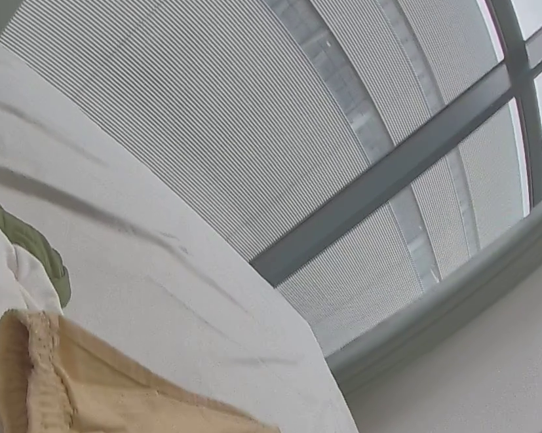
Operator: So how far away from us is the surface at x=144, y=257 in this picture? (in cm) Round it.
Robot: Approx. 50 centimetres
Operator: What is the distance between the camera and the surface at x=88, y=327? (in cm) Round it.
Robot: Approx. 28 centimetres
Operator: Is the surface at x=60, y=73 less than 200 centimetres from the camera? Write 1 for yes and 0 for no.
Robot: 1
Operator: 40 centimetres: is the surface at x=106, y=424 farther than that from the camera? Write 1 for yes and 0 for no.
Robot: 0
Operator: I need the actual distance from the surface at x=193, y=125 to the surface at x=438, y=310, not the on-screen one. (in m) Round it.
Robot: Approx. 1.57 metres
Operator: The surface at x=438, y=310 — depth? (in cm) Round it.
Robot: Approx. 187 centimetres
